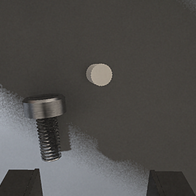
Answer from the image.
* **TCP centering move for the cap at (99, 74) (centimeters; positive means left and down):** [-0.4, -3.0]
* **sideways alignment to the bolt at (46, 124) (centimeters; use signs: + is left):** +4.2
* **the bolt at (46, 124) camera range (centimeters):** 18.0
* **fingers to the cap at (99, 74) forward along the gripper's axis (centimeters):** 9.9
